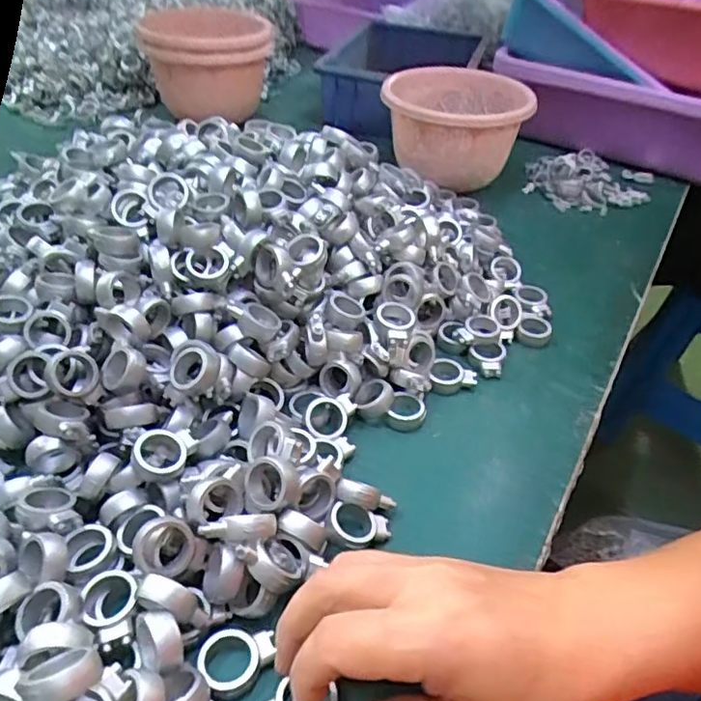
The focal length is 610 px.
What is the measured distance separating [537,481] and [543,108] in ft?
1.602

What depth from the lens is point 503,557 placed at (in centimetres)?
31.2

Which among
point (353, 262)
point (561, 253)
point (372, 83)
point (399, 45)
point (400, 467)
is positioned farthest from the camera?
point (399, 45)

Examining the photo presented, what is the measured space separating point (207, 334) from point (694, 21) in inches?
18.60

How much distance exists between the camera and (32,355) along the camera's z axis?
34.3cm

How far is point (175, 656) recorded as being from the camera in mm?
245

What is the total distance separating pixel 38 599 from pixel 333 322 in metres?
0.222

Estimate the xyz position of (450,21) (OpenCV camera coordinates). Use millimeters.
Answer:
(183, -599, 1124)

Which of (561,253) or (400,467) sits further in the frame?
(561,253)

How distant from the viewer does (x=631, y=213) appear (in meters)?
0.583

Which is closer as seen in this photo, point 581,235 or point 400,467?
point 400,467

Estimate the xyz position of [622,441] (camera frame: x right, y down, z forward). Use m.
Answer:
(0.586, 0.197, 1.293)

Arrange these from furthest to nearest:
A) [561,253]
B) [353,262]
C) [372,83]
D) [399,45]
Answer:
[399,45] > [372,83] > [561,253] > [353,262]

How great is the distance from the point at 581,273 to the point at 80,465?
42.0 cm

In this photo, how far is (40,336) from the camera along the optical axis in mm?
378

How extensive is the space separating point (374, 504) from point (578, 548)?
0.777 meters

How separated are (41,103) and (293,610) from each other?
761mm

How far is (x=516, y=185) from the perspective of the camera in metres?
0.629

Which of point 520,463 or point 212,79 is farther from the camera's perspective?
point 212,79

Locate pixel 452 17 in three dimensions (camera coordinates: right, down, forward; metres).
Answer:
(0.184, -0.597, 1.108)

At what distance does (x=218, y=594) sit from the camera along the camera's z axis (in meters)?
0.271

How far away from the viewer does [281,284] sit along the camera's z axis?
0.381 metres

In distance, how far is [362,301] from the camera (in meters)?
0.415
